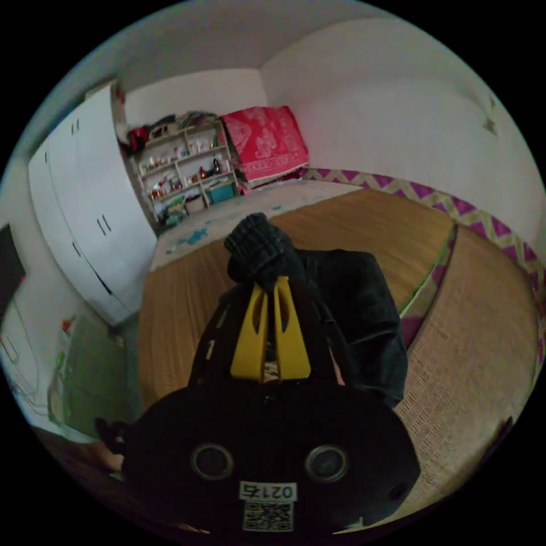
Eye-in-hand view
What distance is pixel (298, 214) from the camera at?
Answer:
Pixel (298, 214) sits about 102.0 centimeters away.
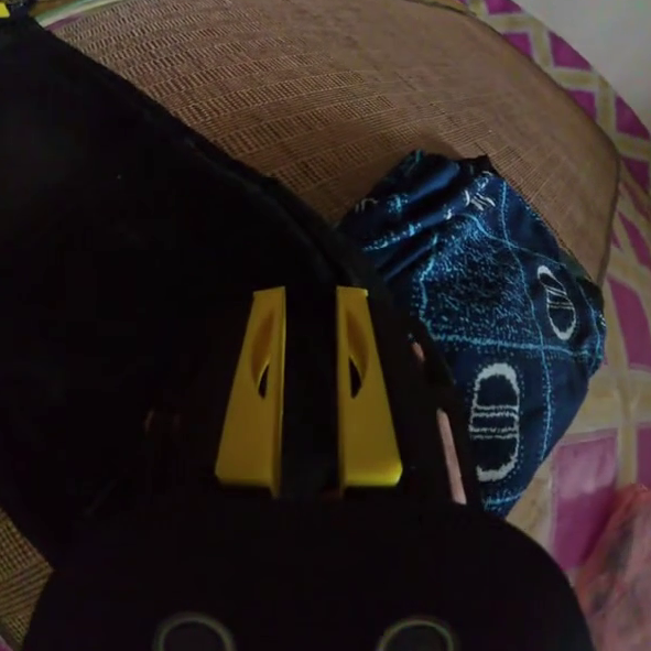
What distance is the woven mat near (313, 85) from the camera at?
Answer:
The woven mat near (313, 85) sits about 33.1 centimeters away.
